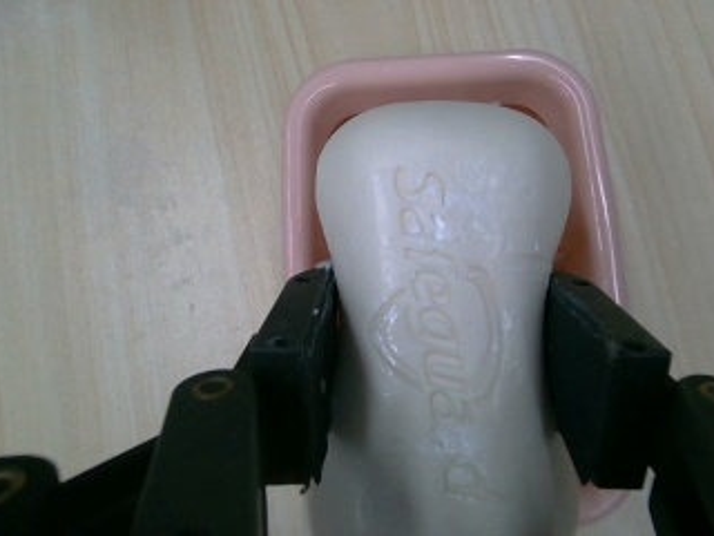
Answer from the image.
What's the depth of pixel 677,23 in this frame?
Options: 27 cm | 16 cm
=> 16 cm
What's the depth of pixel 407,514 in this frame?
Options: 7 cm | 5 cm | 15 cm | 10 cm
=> 7 cm
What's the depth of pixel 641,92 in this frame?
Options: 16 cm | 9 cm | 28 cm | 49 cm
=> 16 cm
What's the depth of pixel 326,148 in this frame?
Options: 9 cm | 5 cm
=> 9 cm
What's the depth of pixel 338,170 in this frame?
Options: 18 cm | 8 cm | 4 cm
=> 8 cm
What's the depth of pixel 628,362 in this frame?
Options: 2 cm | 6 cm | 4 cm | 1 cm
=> 6 cm
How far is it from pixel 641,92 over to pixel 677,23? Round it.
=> 3 cm.
